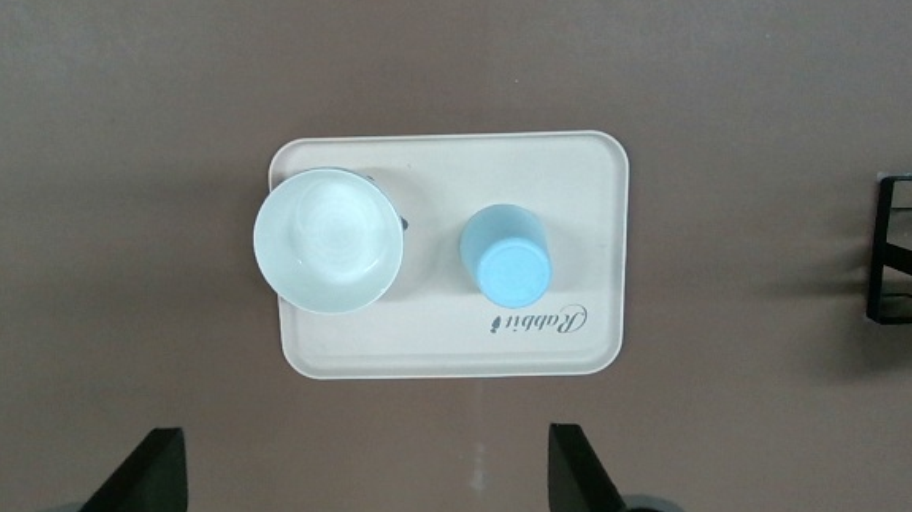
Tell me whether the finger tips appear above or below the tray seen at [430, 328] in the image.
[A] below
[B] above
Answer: [A] below
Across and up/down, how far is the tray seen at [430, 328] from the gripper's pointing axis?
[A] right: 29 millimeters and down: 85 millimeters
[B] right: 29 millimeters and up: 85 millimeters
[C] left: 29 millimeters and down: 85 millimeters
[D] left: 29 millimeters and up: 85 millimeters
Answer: [A] right: 29 millimeters and down: 85 millimeters
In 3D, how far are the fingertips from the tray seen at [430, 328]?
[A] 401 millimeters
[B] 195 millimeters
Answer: [A] 401 millimeters
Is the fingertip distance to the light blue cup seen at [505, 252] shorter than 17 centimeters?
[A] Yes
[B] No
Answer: [B] No
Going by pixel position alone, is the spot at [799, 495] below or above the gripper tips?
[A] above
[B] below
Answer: [B] below
